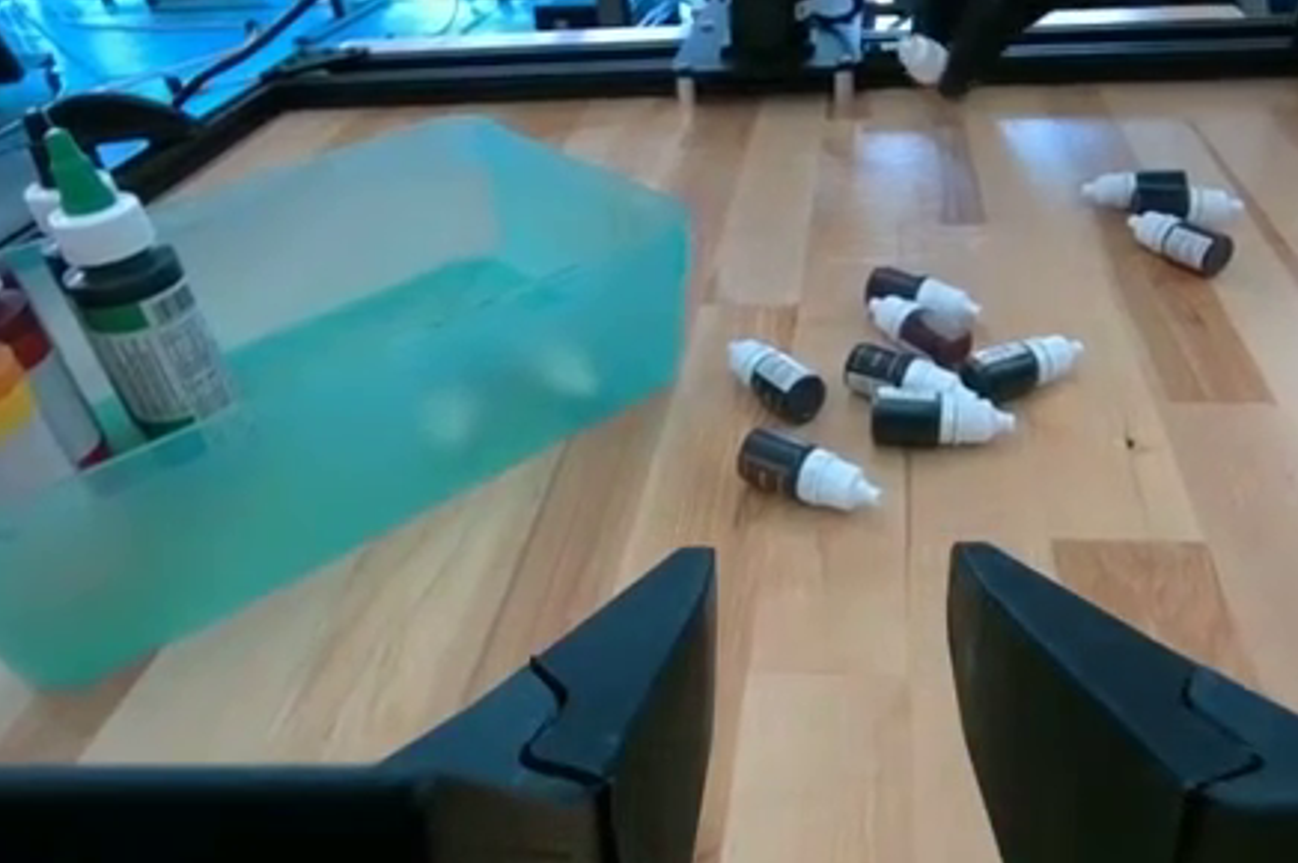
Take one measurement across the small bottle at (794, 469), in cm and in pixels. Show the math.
Physical size ≈ 4.8 cm
Endpoints: (739, 451), (880, 498)
Apparent size = sqrt((880 - 739)^2 + (498 - 451)^2) = 149 px
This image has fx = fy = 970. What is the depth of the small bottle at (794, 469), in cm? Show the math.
Distance = focal length * physical size / apparent size = 970 * 4.8 / 149 = 31.2 cm
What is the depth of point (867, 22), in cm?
67.6
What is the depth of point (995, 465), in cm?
32.6
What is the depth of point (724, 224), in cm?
49.4
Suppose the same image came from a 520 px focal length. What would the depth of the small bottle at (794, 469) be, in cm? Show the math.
Distance = focal length * physical size / apparent size = 520 * 4.8 / 149 = 16.8 cm
